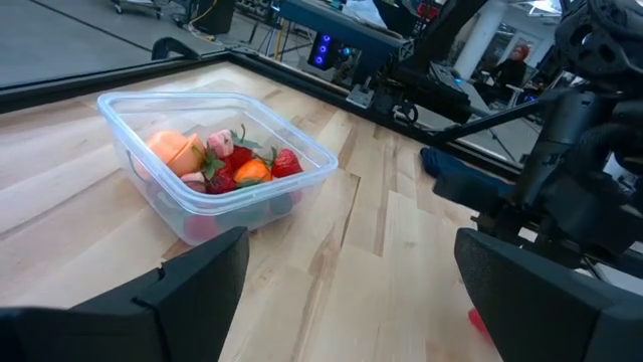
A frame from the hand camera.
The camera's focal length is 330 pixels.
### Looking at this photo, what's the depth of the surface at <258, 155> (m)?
~0.366 m

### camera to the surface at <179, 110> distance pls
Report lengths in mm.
~346 mm

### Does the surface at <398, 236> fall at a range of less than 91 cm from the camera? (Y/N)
Y

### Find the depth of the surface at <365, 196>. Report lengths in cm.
~43.6 cm

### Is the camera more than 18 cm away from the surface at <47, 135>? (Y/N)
Y

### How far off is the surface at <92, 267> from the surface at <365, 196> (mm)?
~305 mm

